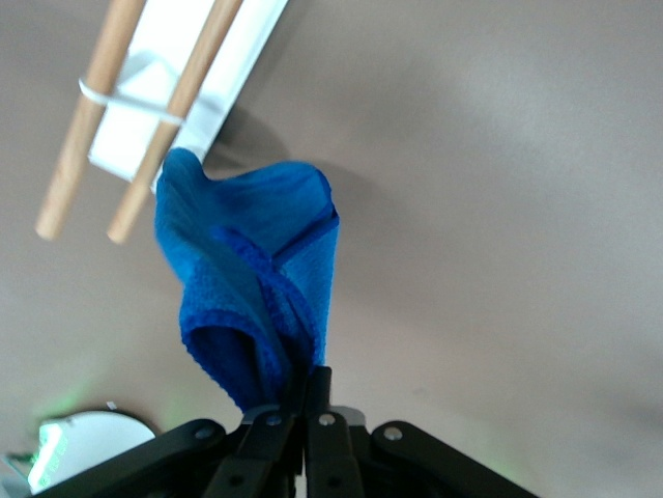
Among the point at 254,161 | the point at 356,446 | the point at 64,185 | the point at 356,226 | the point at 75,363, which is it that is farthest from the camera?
the point at 75,363

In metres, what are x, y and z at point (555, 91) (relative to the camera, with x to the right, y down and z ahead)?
(0.217, -0.158, 0.391)

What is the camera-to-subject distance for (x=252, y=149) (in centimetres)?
39.7

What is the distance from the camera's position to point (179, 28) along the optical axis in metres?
0.330

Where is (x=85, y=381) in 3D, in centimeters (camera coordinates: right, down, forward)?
(-35.2, 18.0, 56.2)

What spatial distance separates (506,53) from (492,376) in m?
0.474

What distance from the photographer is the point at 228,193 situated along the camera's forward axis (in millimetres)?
214

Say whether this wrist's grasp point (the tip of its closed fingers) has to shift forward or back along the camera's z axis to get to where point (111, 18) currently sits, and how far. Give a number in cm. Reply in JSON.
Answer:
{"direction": "forward", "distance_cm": 5.3}

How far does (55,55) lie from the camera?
337 mm

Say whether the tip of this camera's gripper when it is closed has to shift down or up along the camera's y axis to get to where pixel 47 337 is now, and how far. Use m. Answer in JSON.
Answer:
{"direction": "down", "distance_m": 0.046}

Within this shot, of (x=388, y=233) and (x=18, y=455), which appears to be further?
(x=18, y=455)

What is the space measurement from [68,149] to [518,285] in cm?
50.9

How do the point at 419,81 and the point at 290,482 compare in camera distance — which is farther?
the point at 419,81

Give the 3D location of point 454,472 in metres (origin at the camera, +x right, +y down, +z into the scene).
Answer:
(0.028, 0.052, 0.094)

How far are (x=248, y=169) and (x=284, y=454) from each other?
34.4cm

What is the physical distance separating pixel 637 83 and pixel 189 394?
0.673m

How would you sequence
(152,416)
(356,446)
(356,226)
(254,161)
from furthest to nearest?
(152,416)
(356,226)
(254,161)
(356,446)

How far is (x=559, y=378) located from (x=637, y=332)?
133 mm

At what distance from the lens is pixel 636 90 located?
15.63 inches

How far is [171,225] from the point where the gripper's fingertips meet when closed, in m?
0.095

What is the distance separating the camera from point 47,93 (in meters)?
0.352

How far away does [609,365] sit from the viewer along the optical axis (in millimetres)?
646

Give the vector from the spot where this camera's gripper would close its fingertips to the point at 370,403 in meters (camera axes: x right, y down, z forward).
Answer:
(0.068, 0.180, 0.485)

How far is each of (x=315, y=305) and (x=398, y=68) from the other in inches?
11.28

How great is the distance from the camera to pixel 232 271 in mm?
159

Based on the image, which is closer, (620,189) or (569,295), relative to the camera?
(620,189)

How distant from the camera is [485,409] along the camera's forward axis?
68.5 centimetres
